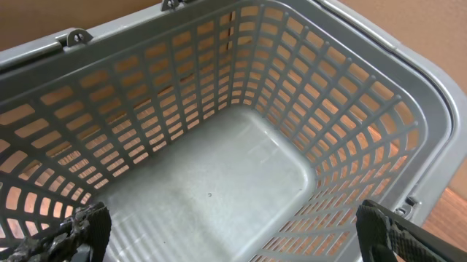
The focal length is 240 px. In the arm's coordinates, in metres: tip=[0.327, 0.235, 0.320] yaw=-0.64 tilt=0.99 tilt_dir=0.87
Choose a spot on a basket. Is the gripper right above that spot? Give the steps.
Basket: at (412, 109)
Going straight down, the gripper lands at: (212, 255)
Offset right in the image ≈ 0.193 m
Offset up in the image ≈ 0.126 m
Image right, in the arm's axes = (cos(yaw), sin(yaw)) = (cos(-0.64), sin(-0.64)) = (0.802, -0.597)
Image up, in the arm's axes = (-sin(yaw), cos(yaw)) = (0.597, 0.802)
Move = offset right × image right + offset up × image up = 0.193 × (0.802, -0.597) + 0.126 × (0.597, 0.802) = (0.230, -0.014) m
Goal = tip + move = (0.327, 0.235) + (0.230, -0.014) = (0.557, 0.221) m
Length of the move = √(0.230² + (-0.014)²) = 0.230 m
Lined up (within 0.02 m)? 0.230 ≥ 0.02, so no
